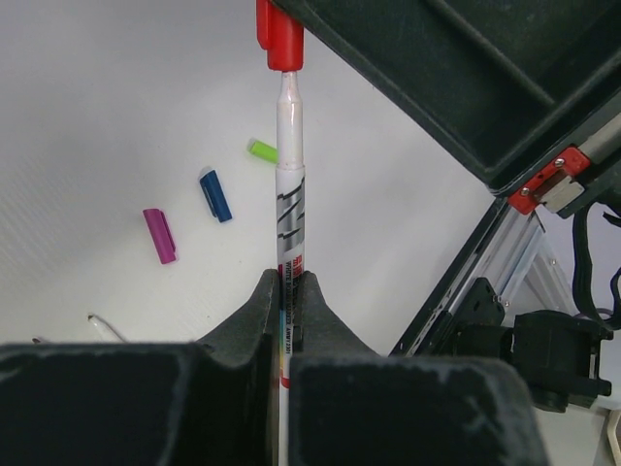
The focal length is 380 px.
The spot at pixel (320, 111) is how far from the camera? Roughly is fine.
about 0.39m

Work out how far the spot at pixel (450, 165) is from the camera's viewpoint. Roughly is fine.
about 0.50m

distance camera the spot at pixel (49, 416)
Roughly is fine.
about 0.03m

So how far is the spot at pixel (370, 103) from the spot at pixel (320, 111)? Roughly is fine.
about 0.07m

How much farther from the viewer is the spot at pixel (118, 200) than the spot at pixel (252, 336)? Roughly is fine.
about 0.18m

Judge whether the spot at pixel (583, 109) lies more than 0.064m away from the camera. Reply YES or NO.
YES

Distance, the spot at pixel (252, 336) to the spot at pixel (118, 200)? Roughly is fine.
about 0.23m

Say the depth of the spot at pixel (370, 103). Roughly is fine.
about 0.43m

